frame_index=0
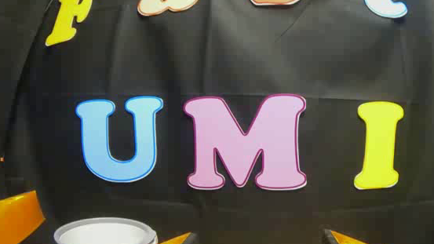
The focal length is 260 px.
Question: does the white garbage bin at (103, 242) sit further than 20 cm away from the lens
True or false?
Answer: True.

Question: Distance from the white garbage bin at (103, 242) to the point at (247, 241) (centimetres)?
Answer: 40.2

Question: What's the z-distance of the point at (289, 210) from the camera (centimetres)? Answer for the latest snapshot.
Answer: 63.4

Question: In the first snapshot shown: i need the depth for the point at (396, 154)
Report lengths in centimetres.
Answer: 59.5

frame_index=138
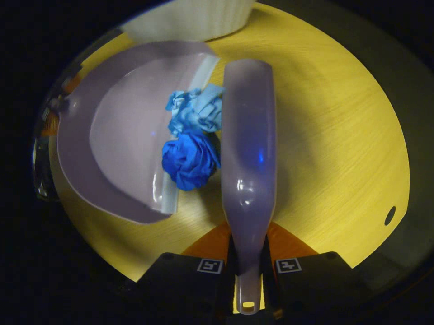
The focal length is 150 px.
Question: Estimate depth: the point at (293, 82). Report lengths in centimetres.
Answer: 11.6

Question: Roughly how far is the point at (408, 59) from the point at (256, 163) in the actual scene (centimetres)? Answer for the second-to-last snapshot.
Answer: 63.9

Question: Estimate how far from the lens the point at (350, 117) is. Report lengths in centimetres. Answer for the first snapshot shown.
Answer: 63.5

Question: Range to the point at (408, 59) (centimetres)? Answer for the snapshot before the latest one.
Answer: 62.8

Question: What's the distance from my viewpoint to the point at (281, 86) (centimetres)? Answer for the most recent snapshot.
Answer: 11.8

